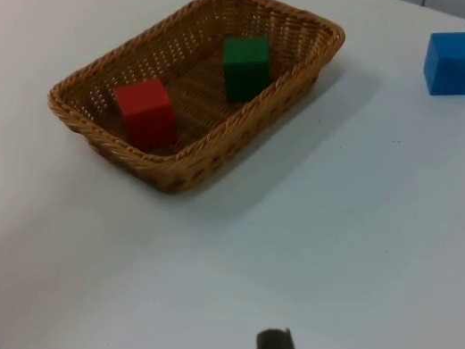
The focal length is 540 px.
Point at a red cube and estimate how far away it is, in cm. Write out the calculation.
Location: (145, 104)
Edge pixels: (138, 83), (156, 146)
Span in pixels = √((156 − 138)² + (146 − 83)²) = 66 px
Real span ≈ 6.6 cm
Distance = focal length × real span / span in pixels = 540 × 6.6 / 66 = 54.0 cm
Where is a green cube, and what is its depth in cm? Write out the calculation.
Location: (245, 54)
Edge pixels: (223, 70), (269, 68)
Span in pixels = √((269 − 223)² + (70 − 68)²) = 46 px
Real span ≈ 4.8 cm
Distance = focal length × real span / span in pixels = 540 × 4.8 / 46 = 56.3 cm
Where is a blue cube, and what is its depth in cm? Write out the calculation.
Location: (456, 58)
Edge pixels: (454, 33), (455, 94)
Span in pixels = √((455 − 454)² + (94 − 33)²) = 61 px
Real span ≈ 6.5 cm
Distance = focal length × real span / span in pixels = 540 × 6.5 / 61 = 57.5 cm
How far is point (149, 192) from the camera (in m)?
0.55
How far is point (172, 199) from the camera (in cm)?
53.7
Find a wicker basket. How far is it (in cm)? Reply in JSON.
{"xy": [180, 51], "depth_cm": 65.4}
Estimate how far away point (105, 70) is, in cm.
59.2
